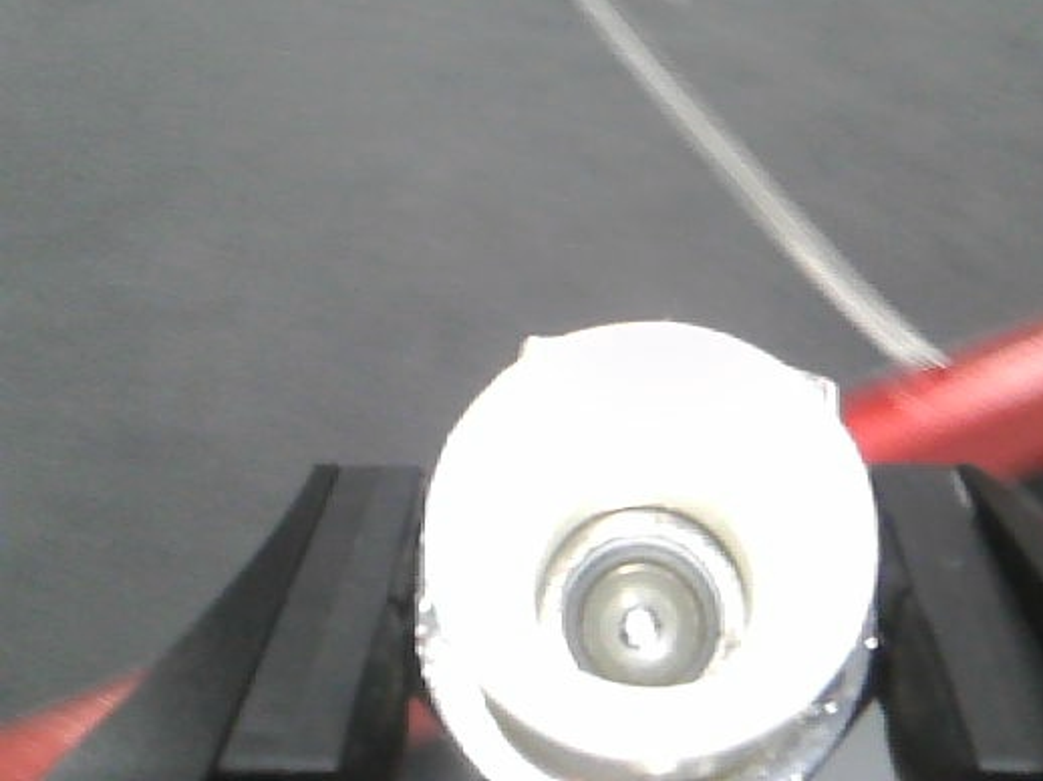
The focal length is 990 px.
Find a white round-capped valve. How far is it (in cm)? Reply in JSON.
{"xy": [651, 550], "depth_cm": 11.0}
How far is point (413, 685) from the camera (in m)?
0.10
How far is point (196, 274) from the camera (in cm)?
57.7
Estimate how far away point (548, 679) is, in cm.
9.2
